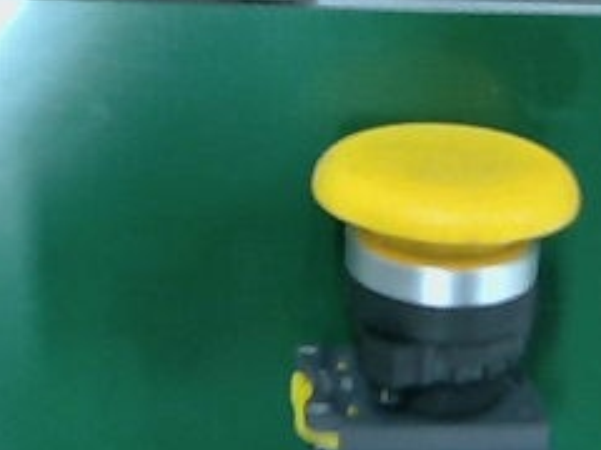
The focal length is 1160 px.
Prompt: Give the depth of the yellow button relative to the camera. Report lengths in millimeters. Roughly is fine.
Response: 176 millimeters.

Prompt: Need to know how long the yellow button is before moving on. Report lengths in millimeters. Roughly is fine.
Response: 41 millimeters.

